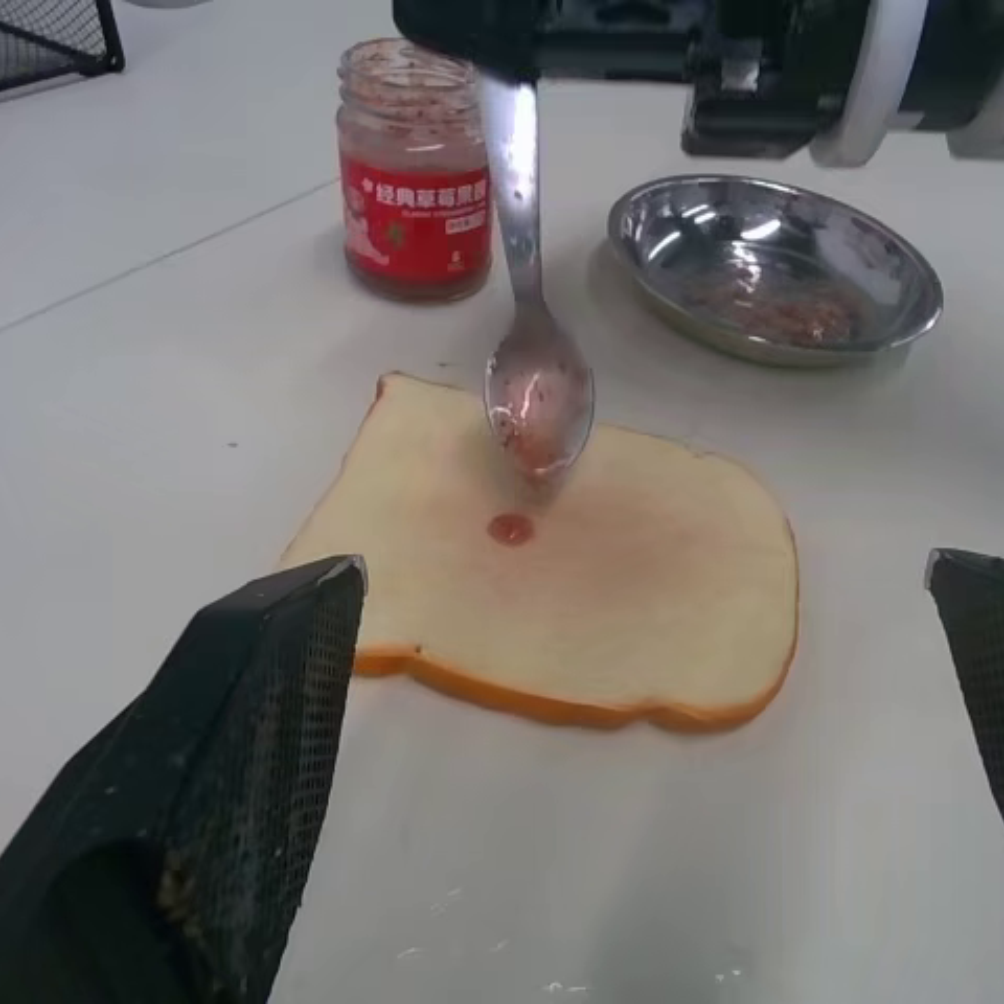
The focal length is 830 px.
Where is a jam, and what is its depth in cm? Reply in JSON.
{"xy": [413, 174], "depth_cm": 27.9}
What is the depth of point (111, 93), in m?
0.405
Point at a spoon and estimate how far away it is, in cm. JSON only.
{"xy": [534, 312], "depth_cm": 21.4}
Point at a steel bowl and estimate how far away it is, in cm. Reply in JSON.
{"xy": [774, 262], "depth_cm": 36.3}
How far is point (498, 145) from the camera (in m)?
0.196
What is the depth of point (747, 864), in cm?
17.7
